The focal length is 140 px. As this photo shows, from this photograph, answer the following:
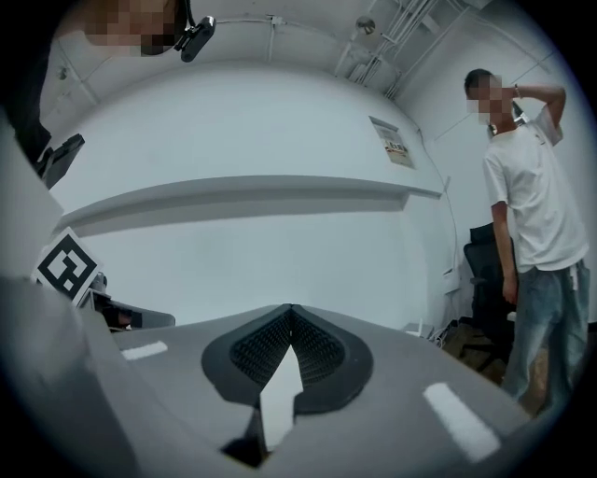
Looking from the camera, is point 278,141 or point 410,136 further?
point 410,136

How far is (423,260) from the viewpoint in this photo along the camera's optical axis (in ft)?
3.009

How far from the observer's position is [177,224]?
0.648 metres

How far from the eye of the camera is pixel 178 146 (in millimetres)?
581

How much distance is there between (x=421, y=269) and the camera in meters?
0.930

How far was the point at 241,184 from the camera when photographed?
70.5 centimetres

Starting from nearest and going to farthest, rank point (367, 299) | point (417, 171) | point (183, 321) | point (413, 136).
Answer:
point (183, 321) → point (367, 299) → point (417, 171) → point (413, 136)

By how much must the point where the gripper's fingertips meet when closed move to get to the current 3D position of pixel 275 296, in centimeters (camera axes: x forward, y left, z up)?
(61.0, 10.7, -26.8)

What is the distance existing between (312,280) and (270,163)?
676 mm

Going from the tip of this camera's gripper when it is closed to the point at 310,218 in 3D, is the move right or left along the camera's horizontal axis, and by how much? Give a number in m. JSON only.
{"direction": "right", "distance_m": 0.087}

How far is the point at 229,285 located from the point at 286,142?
858 mm

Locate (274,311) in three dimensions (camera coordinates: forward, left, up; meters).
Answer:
(0.095, 0.016, -0.055)

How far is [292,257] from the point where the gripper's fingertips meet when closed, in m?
0.671

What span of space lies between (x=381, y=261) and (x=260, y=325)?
3.496 ft

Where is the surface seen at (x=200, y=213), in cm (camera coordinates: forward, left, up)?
(69.0, 53.8, 12.9)

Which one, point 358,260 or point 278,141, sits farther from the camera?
point 358,260

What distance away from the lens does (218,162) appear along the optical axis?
0.621 metres

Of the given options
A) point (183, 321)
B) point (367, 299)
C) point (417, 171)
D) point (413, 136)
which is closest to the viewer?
point (183, 321)

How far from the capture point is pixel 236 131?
2.222ft

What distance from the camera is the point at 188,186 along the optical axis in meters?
0.607

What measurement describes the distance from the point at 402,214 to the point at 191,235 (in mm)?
1559

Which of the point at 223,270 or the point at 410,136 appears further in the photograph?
the point at 410,136

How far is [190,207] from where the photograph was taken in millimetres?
681

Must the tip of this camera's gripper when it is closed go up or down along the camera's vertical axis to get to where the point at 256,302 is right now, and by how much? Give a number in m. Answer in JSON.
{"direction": "down", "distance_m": 0.292}

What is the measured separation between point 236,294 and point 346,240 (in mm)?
721

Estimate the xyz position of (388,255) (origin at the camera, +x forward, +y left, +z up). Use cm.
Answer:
(94.5, -68.7, -14.1)

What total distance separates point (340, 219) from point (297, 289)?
1.691ft
